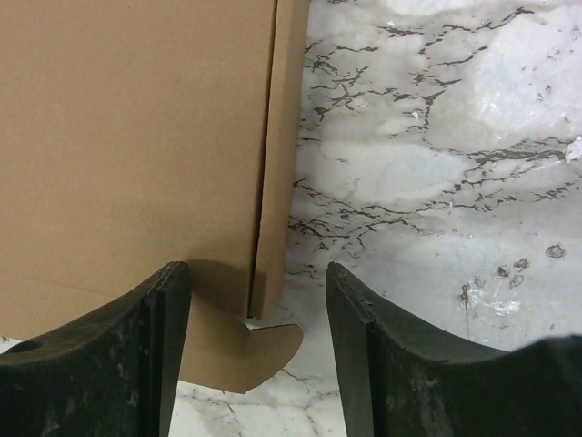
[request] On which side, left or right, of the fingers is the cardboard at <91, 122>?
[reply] left
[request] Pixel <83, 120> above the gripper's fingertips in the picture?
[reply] yes
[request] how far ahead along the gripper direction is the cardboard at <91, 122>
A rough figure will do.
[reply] 0.05m
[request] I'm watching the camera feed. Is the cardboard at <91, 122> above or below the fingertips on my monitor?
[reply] above
